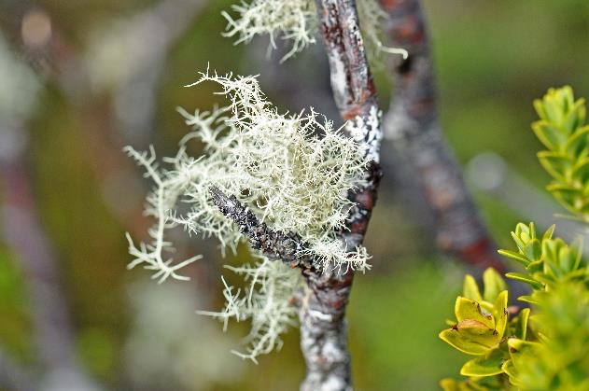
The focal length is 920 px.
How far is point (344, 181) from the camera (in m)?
0.173
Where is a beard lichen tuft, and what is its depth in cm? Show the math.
Pixel: (262, 183)
Endpoints: (243, 76), (268, 351)
Span in pixels = √((268 - 243)² + (351 - 76)²) = 276 px
Real span ≈ 5.3 cm
Depth = focal length · real span / span in pixels = 920 · 5.3 / 276 = 17.7 cm
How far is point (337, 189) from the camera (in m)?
0.172
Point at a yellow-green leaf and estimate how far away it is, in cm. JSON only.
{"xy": [472, 312], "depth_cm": 16.1}
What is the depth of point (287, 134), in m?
0.169
